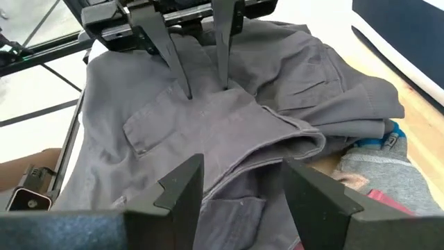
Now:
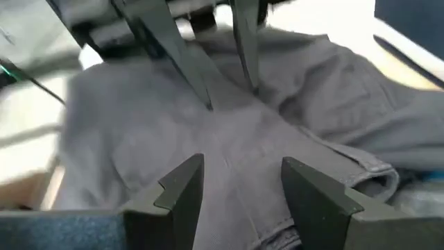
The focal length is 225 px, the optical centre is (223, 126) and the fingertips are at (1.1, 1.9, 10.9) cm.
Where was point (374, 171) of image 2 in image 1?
[304, 132]
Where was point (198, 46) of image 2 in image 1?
[190, 36]
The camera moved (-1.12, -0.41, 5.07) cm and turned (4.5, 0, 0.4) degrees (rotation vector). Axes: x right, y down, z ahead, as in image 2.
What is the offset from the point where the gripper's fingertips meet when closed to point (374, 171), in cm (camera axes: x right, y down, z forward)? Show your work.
Match in image 1: (304, 132)
Lens distortion: small
Without the rotation = (304, 132) rotated by (-4.5, 0, -0.4) degrees = (305, 149)
Disparity in x = 305 - 374 = -69 px
Pixels from centre = 305 - 223 = 82 px
Depth = (focal length * move right - pixels from centre * move ahead) / disparity = (225 * (-1.12) - 82 * 5.07) / (-69) = (-252 - 415.74) / (-69) = -667.74 / (-69) = 9.7 cm
Right of the camera = (x - centre x) * depth / focal length = (374 - 223) * 9.7 / 225 = 6.5 cm
Down from the camera = (y - centre y) * depth / focal length = (171 - 126) * 9.7 / 225 = 1.9 cm
Offset = (right, down, depth) - fingertips = (6.5, 1.9, 9.7) - (1.1, 1.9, 10.9) = (5.4, 0.0, -1.2) cm
If I closed now, would that point be between the fingertips? no
